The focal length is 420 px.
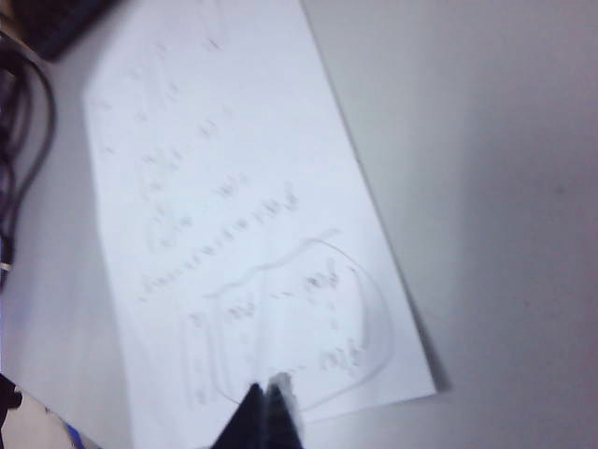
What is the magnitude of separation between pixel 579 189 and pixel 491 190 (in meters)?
0.025

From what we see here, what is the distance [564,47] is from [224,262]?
0.173 m

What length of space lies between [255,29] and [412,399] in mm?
191

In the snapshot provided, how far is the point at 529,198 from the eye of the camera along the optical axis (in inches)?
5.30

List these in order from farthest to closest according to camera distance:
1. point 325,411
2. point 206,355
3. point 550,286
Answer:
point 206,355 → point 325,411 → point 550,286

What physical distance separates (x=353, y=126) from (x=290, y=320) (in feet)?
0.298

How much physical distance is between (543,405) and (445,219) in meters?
0.065

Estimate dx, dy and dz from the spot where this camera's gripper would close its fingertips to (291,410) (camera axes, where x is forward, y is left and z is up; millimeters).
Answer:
(94, -3, -46)

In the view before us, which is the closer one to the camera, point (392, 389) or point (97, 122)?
point (392, 389)

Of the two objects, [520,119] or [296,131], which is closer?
[520,119]

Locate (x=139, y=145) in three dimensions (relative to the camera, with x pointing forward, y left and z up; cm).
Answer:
(29.5, 11.4, 5.4)

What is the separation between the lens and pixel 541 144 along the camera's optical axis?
0.133 metres

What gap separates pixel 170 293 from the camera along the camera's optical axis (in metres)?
0.257

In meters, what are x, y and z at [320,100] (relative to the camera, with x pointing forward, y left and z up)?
(0.193, -0.007, 0.056)

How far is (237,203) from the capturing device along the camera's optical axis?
0.737ft

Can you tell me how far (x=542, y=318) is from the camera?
0.131 metres

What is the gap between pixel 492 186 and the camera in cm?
14.2

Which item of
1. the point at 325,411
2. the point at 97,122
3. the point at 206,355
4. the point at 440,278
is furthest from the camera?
the point at 97,122

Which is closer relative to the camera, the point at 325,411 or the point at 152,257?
the point at 325,411

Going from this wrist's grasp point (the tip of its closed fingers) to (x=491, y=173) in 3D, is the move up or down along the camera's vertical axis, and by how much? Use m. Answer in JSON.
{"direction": "up", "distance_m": 0.054}

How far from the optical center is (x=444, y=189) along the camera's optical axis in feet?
0.500

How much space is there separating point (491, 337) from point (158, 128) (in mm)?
234

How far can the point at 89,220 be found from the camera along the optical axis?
0.337 meters

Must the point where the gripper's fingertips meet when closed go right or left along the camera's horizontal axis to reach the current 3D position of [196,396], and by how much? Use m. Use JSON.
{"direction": "left", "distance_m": 0.050}

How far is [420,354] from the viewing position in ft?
0.507

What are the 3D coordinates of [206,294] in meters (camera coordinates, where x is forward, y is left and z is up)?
(0.234, 0.054, -0.039)

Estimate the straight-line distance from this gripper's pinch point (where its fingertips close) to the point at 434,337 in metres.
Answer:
0.078
